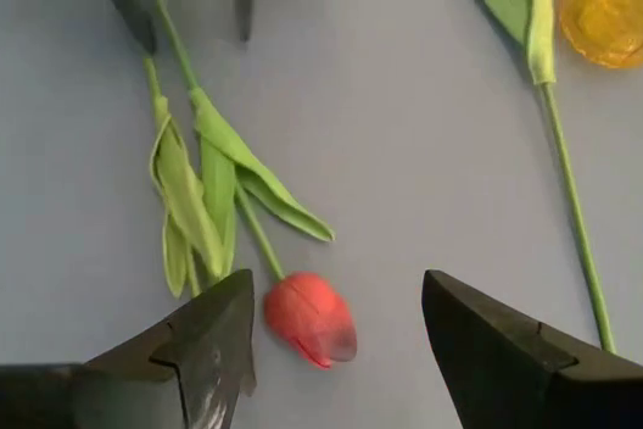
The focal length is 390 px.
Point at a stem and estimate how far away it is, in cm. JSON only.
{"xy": [581, 235], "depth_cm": 21.7}
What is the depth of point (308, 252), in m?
0.207
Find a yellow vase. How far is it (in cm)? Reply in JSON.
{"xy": [621, 32], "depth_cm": 21.1}
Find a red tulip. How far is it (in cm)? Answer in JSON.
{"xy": [305, 308], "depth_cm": 17.6}
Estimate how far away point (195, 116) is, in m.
0.214
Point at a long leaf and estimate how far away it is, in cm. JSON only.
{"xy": [218, 134], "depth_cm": 20.7}
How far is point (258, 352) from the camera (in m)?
0.197
